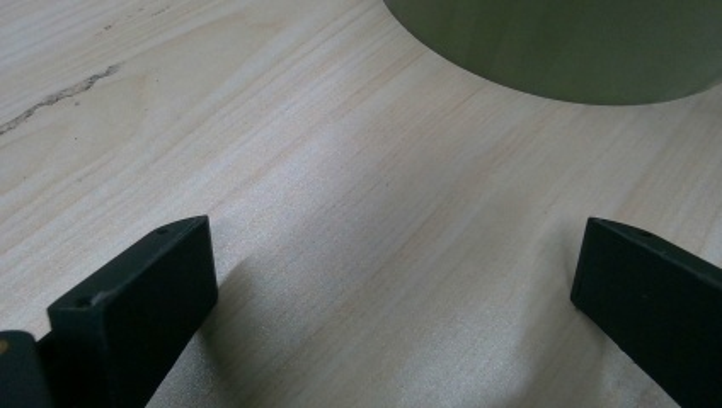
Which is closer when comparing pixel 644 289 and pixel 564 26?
pixel 644 289

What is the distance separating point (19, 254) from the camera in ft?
0.329

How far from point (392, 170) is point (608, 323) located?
0.066m

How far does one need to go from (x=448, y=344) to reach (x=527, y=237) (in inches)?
1.49

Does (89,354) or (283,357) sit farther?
(283,357)

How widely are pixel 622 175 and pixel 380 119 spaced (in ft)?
0.253

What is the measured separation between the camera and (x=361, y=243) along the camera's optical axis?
102 millimetres

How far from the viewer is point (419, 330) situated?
92mm

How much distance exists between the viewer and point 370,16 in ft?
0.478

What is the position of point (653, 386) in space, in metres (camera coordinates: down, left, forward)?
(0.043, -0.069, 0.086)

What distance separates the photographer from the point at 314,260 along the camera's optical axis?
0.328 ft

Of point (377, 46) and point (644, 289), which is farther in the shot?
point (377, 46)

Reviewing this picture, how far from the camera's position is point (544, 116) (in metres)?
0.123

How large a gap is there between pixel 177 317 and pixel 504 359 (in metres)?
0.074

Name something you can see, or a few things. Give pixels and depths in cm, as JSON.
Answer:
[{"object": "round olive-green bin wall", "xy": [564, 41], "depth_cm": 10.9}]

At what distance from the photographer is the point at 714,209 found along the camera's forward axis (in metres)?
0.107

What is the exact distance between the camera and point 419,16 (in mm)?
134

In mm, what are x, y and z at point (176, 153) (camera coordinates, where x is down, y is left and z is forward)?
(-16, 58, 116)
